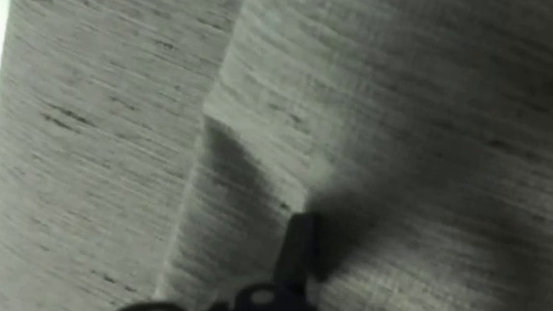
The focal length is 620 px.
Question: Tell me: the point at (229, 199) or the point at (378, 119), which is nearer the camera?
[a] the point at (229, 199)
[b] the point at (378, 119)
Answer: b

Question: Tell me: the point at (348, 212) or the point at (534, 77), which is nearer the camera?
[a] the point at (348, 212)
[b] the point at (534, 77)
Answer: b

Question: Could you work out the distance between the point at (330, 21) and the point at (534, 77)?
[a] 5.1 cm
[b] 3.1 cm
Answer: a

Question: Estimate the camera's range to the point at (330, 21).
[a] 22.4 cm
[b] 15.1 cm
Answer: b

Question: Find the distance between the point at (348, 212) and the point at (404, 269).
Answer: 2.1 cm

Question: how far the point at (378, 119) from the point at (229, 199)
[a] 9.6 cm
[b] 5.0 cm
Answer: b

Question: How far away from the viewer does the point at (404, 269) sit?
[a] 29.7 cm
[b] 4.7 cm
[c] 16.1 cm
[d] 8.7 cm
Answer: c

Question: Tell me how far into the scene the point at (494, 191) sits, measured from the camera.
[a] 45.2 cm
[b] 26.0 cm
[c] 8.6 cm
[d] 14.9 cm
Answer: d

